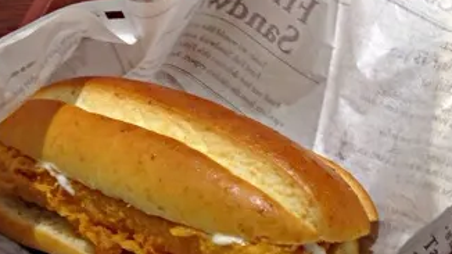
[request] What does the toasted bun top measure lengthwise?
A: 135 millimeters
B: 273 millimeters
[reply] A
